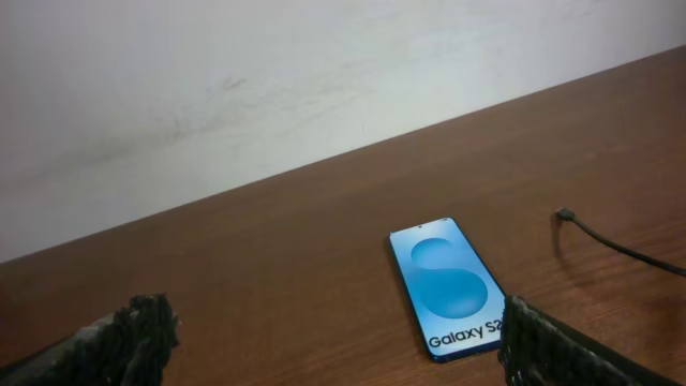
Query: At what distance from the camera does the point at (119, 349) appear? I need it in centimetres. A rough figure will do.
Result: around 7 cm
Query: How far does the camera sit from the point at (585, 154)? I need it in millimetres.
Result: around 434 mm
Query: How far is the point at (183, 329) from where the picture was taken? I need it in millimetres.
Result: around 354 mm
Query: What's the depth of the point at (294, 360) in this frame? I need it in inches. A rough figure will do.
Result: around 11 in
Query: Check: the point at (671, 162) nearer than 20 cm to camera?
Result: no
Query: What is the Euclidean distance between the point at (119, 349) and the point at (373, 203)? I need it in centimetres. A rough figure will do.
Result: around 40 cm
